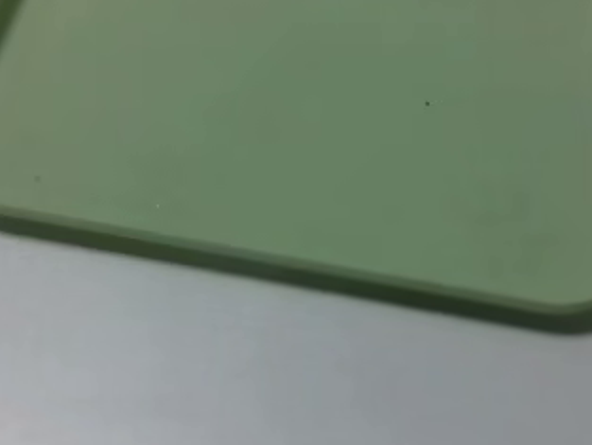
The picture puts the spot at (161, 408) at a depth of 36.1 cm.
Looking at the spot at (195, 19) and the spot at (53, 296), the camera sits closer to the spot at (53, 296).
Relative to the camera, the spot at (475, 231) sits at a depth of 39.3 cm.
